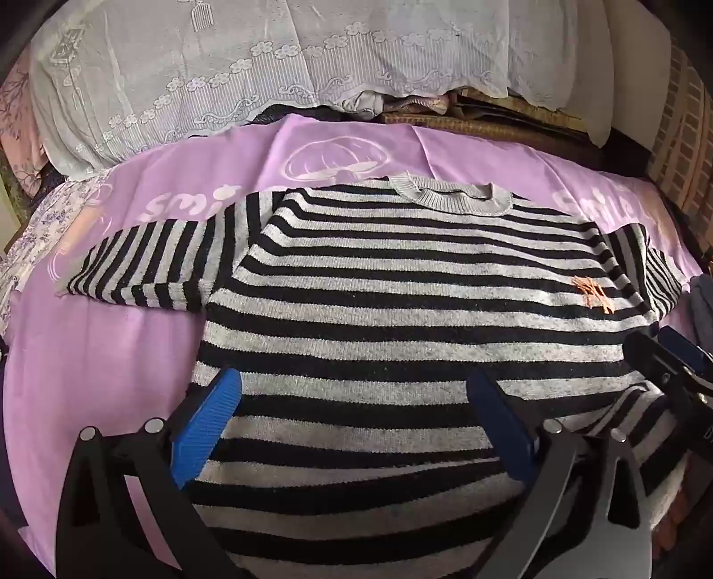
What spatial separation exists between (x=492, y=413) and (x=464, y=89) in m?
0.665

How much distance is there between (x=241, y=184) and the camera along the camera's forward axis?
331mm

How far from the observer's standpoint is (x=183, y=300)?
18.1cm

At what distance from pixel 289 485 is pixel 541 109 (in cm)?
84.3

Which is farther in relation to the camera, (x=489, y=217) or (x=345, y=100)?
(x=345, y=100)

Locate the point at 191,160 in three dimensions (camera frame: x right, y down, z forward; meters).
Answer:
(-0.285, -0.234, 0.380)

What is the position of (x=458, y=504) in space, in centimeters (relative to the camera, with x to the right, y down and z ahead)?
(4.9, 9.9, 9.2)

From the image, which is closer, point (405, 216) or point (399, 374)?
point (399, 374)

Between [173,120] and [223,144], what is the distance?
0.920ft

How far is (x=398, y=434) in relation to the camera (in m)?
0.127

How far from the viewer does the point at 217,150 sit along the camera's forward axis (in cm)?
39.7

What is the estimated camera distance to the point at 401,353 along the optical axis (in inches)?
6.35

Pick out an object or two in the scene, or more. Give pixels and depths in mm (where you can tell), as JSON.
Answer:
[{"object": "striped sweater", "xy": [401, 321], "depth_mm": 178}, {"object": "purple sheet", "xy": [89, 356]}]

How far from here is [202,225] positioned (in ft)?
0.886

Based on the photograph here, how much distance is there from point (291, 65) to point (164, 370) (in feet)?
2.084

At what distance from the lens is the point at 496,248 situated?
0.233 metres

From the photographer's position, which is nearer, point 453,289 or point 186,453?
point 186,453

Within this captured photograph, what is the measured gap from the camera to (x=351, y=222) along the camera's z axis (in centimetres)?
26.0
